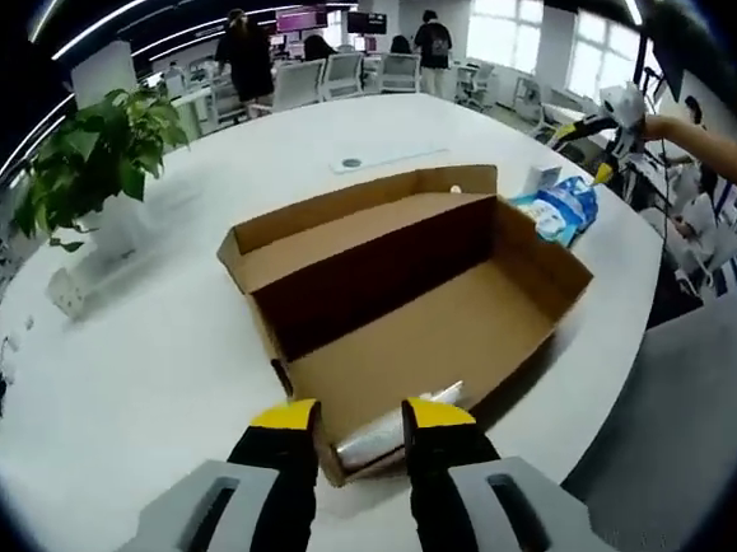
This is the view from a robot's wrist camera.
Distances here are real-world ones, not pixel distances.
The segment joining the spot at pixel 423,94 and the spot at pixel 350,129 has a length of 64.0 centimeters.
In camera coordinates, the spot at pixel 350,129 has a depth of 65.2 centimeters.
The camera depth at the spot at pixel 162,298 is 29.5 centimeters.
